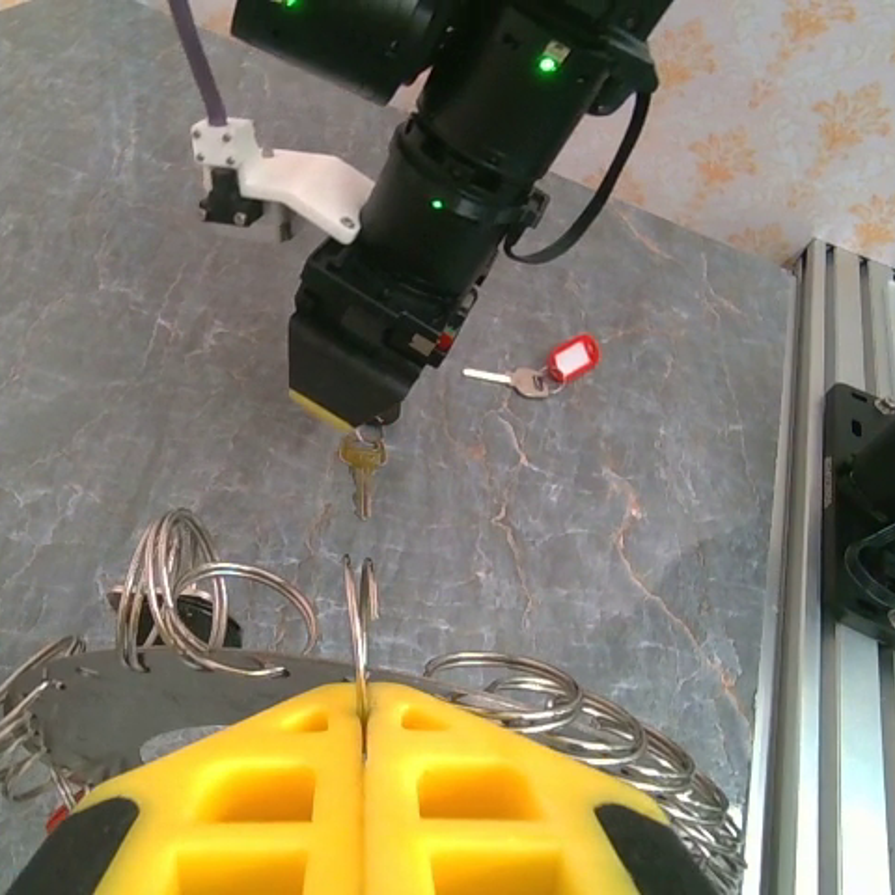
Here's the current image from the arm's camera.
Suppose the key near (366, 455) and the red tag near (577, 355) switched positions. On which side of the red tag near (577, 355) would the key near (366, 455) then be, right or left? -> right
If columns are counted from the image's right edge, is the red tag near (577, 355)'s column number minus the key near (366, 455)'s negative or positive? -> negative
